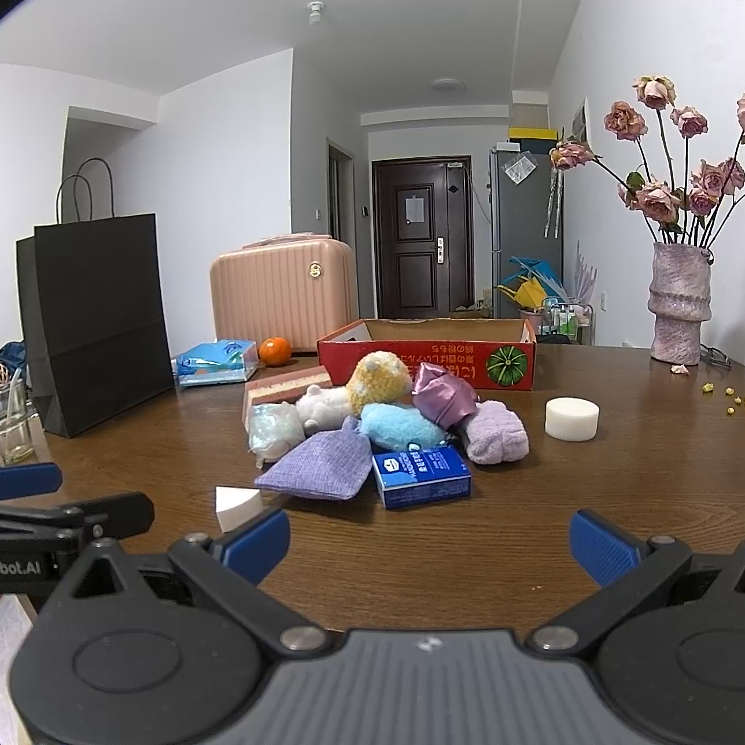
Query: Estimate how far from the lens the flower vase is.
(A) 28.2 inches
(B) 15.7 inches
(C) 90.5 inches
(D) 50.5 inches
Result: A
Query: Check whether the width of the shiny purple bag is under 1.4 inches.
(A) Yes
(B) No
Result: B
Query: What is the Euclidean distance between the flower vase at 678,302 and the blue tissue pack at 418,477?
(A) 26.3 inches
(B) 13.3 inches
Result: A
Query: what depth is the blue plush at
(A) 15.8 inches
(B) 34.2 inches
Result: A
